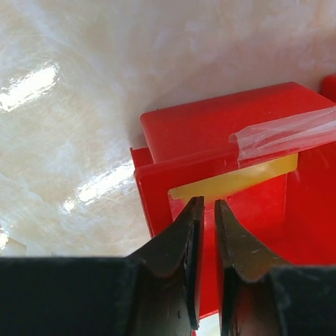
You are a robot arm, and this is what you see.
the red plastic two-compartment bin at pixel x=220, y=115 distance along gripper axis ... 4.1 cm
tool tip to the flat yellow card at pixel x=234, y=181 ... 4.9 cm
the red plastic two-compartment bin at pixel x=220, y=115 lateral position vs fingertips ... 0.7 cm to the right
